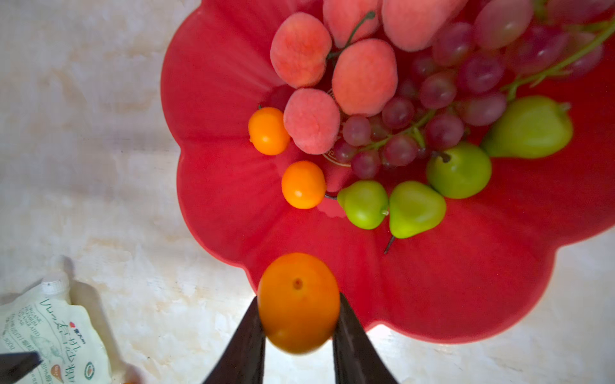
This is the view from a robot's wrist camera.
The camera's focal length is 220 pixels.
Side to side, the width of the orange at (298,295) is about 0.030 m.
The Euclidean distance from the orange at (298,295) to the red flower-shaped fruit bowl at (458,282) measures 0.099 m.
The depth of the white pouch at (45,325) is 0.272 m.
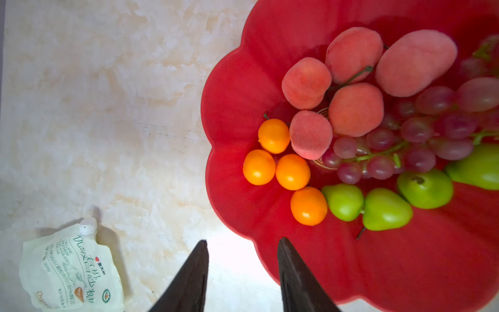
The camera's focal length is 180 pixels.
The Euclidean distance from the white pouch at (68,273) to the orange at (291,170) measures 0.410 m.
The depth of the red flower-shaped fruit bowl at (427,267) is 0.128 m.
